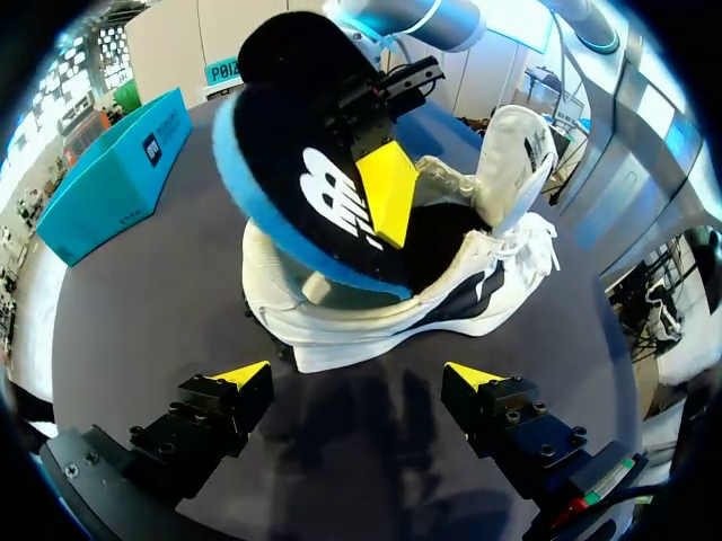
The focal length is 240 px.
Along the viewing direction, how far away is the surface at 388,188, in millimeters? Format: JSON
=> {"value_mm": 90}
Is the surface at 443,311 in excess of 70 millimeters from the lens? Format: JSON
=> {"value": true}
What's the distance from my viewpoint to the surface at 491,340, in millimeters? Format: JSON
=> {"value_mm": 193}
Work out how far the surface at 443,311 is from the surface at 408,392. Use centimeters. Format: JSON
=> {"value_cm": 7.9}
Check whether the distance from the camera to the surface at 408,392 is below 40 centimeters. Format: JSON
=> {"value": true}
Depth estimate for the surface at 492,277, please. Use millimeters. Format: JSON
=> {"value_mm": 151}
